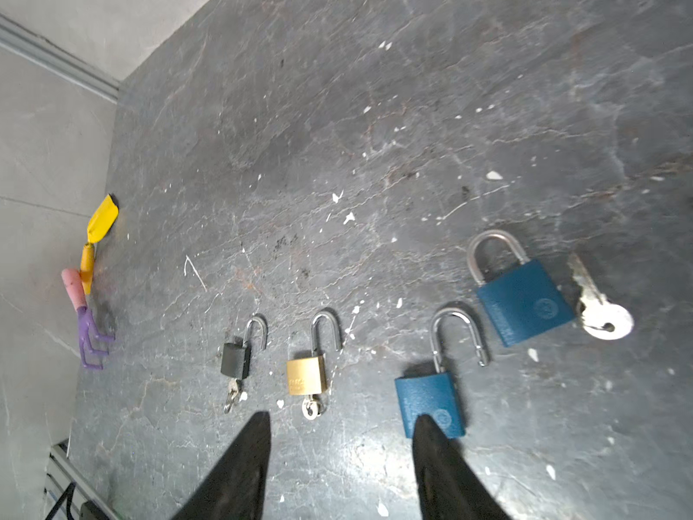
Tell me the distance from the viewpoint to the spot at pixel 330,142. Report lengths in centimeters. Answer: Roughly 27.2cm from the viewpoint.
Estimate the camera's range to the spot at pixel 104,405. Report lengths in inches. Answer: Approximately 18.3in.
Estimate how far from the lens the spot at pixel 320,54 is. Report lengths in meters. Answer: About 0.295m.
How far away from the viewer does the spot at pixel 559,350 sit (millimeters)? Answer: 163mm.
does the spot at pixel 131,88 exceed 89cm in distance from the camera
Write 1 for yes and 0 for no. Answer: 0
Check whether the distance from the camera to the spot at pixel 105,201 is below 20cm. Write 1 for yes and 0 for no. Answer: 0
